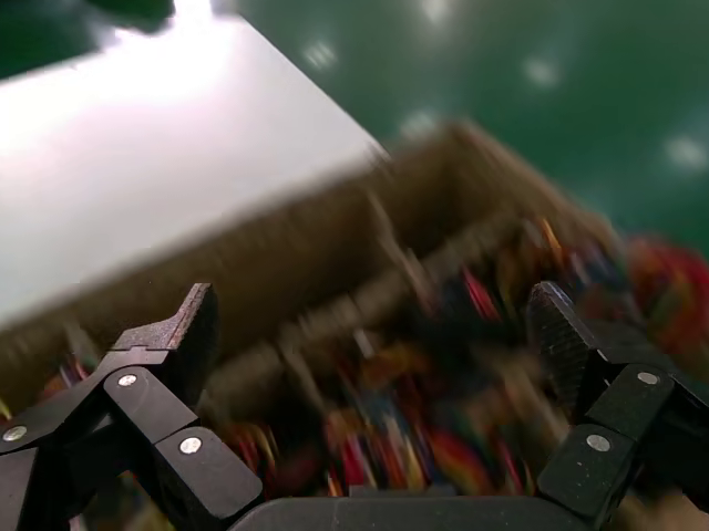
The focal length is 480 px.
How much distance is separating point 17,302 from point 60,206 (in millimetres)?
159

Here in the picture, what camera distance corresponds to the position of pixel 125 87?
82.3cm

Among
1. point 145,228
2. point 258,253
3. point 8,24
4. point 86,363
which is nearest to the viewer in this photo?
point 86,363

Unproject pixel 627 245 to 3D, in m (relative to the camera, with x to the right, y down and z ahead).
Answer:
(0.143, -0.011, 0.256)

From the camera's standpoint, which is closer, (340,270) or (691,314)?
(691,314)

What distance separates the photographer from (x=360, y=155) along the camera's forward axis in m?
0.72

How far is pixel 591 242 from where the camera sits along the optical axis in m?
0.28

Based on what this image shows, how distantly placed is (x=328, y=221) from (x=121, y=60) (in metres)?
0.77

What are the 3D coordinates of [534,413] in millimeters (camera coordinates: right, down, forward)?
(91, 75, 246)

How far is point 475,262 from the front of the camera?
308 mm

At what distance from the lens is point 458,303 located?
0.28 m

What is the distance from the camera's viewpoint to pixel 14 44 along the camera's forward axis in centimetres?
224.8

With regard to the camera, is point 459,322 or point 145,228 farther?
point 145,228

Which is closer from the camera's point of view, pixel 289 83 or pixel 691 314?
pixel 691 314

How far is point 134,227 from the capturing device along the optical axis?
24.94 inches

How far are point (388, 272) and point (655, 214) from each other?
0.58m

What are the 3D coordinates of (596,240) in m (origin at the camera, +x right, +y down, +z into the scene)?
(0.138, -0.014, 0.280)

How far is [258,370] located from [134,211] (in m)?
0.48

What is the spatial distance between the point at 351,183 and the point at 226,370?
0.471ft

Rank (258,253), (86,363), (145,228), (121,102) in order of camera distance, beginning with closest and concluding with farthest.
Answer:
(86,363)
(258,253)
(145,228)
(121,102)

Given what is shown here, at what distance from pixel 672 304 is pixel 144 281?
0.28 m

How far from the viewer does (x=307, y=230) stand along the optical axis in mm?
324

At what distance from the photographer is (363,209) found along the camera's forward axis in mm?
338
